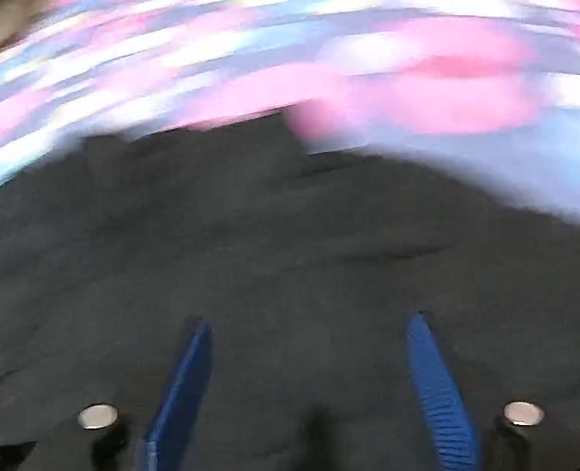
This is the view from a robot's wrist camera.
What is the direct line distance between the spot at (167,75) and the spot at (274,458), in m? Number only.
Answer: 0.480
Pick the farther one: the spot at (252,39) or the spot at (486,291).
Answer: spot at (252,39)
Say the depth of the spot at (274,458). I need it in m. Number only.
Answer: 0.185
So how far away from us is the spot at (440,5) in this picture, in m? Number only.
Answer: 0.552
